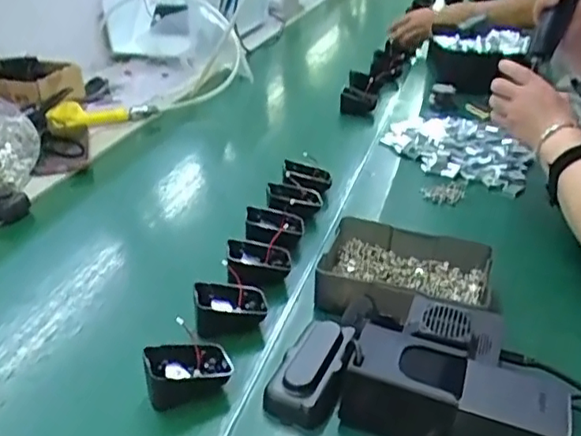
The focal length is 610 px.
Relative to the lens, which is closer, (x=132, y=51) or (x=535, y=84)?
(x=535, y=84)

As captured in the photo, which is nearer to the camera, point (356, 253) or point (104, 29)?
point (356, 253)

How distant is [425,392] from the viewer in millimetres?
433

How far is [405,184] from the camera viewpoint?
837 millimetres

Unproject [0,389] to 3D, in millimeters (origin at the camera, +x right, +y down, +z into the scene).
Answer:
(-243, 144, 511)

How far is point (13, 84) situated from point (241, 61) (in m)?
0.47

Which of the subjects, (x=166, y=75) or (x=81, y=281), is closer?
(x=81, y=281)

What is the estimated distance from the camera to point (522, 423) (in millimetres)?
412

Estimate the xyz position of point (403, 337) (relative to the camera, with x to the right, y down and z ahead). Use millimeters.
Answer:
(88, 93, 476)

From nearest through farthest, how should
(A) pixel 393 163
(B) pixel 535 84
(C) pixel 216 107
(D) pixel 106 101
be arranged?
(B) pixel 535 84 → (A) pixel 393 163 → (D) pixel 106 101 → (C) pixel 216 107

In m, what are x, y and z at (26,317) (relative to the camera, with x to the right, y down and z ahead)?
(-0.259, 0.098, 0.598)

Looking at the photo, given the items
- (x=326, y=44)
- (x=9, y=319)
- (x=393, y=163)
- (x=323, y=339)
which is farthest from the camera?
(x=326, y=44)

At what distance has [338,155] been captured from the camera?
1201mm

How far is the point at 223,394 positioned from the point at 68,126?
695mm

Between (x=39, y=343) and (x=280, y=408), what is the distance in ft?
0.80

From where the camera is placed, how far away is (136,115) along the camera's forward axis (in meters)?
1.11

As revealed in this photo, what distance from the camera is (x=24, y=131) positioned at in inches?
35.30

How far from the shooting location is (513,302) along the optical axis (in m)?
0.64

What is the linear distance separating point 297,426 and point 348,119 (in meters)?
0.74

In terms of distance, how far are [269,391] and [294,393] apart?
2.2cm

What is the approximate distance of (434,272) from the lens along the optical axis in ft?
2.10

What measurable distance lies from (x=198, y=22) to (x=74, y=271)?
36.57 inches

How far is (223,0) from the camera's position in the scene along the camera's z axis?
1423 millimetres
